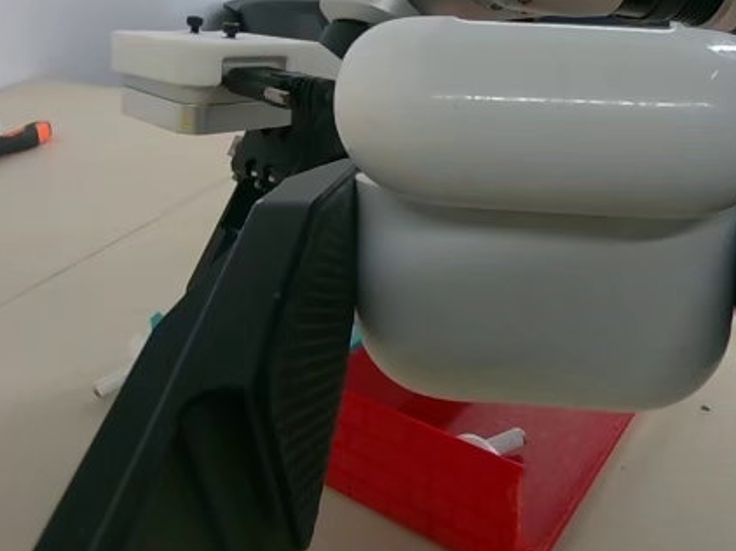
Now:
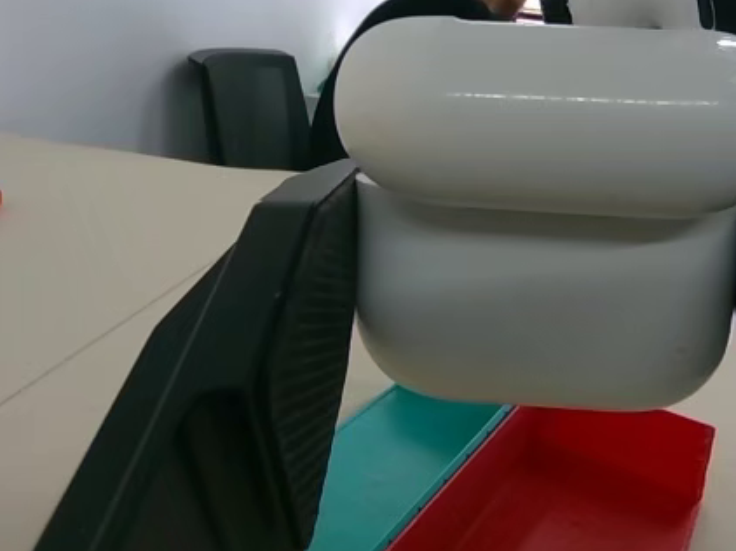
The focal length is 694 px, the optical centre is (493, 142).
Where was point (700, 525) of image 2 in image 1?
hidden
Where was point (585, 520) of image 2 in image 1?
hidden
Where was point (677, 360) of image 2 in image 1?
on the gripper
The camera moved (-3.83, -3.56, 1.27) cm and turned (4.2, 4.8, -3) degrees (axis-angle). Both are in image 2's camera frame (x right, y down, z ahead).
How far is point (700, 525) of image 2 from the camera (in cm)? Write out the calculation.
Match in image 1: hidden, so can't triangulate
Depth by eye ~ 28.1 cm
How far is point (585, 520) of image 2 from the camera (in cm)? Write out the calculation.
Match in image 1: hidden, so can't triangulate
Depth by eye ~ 27.3 cm
